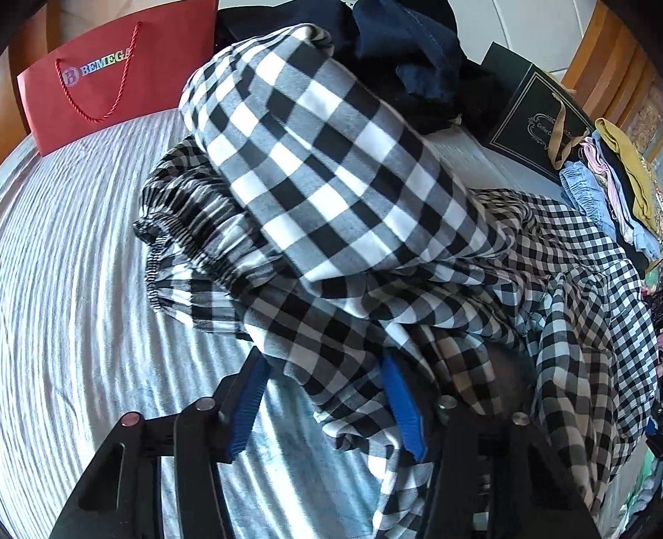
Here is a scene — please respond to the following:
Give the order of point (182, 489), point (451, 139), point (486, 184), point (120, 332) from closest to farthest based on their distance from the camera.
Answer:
point (182, 489) < point (120, 332) < point (486, 184) < point (451, 139)

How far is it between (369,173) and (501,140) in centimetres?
42.5

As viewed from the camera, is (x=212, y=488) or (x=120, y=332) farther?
(x=120, y=332)

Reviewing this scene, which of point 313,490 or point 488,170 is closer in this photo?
point 313,490

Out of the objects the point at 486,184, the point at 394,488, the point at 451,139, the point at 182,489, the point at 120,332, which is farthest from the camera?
the point at 451,139

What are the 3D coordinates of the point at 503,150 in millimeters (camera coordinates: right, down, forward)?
(281, -198, 336)

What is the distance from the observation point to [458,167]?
0.249 metres

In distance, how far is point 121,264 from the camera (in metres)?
0.127

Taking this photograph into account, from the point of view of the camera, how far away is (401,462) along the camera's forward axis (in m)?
0.081

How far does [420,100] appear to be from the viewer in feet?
0.837

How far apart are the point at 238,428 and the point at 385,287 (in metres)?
0.075

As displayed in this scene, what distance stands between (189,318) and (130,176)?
0.158m

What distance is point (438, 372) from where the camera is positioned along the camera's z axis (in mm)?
106

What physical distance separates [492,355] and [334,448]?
11.4 cm

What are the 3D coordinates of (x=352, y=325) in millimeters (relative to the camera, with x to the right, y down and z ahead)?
(9, 23, 107)

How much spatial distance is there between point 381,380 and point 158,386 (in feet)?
0.347

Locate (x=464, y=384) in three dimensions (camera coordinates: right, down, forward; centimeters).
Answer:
(6.5, 5.5, 10.9)

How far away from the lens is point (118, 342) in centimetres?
10.4

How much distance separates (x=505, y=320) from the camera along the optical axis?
0.442 feet

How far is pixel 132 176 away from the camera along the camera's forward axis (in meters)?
0.165

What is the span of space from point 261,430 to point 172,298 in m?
0.072

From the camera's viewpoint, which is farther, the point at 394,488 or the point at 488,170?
the point at 488,170

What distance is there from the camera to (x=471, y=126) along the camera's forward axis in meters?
0.337
